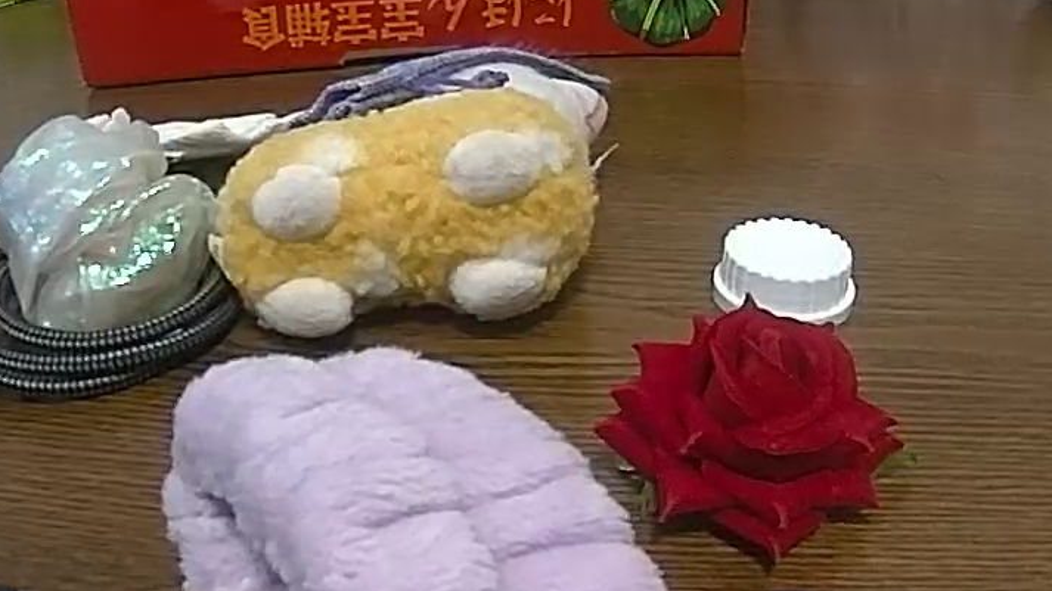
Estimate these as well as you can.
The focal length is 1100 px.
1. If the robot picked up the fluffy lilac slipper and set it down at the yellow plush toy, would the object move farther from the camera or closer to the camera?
farther
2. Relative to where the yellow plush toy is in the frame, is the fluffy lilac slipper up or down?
down
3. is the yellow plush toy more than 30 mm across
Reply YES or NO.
YES.
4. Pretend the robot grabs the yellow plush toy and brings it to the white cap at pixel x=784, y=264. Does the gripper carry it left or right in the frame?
right
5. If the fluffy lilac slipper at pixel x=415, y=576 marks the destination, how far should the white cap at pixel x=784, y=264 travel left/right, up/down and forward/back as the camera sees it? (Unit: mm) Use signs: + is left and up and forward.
103, -53, -137
